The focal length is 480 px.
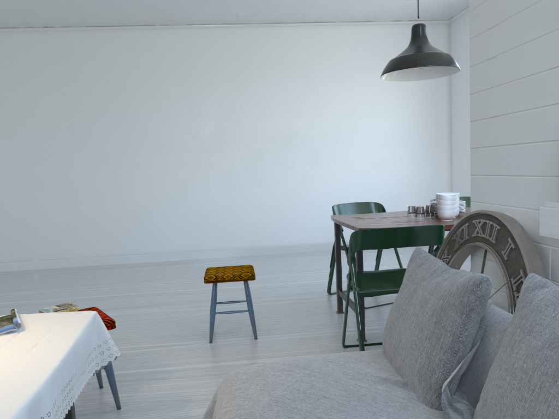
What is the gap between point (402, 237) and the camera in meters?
3.11

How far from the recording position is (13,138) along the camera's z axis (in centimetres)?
741

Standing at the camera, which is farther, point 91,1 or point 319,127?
point 319,127

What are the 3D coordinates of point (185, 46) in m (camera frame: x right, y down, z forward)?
(-1.46, -2.68, 7.53)

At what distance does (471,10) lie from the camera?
261 cm

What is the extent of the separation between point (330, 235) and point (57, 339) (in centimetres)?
623

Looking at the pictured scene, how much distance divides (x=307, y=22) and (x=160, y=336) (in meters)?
5.58

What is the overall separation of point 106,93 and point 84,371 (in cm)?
619

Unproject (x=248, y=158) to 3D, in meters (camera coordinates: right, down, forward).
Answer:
(-0.51, -0.96, 7.79)

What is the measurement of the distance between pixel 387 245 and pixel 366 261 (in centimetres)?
399

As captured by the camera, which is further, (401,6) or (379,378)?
(401,6)

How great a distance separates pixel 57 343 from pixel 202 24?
650 centimetres

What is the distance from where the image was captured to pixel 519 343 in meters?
1.41

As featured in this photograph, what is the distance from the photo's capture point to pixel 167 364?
357cm

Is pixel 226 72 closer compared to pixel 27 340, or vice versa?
pixel 27 340

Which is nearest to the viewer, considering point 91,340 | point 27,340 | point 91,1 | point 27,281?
point 27,340

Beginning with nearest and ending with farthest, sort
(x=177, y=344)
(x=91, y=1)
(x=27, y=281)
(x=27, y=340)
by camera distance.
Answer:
(x=27, y=340) → (x=177, y=344) → (x=91, y=1) → (x=27, y=281)

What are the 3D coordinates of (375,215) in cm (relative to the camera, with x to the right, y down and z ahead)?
(91, -3, 456)

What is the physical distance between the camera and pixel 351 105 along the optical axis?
788cm

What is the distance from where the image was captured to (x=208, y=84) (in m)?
7.62

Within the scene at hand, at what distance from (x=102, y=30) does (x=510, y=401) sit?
7.67 metres

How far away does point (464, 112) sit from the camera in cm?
756

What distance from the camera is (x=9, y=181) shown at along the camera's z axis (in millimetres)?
7458
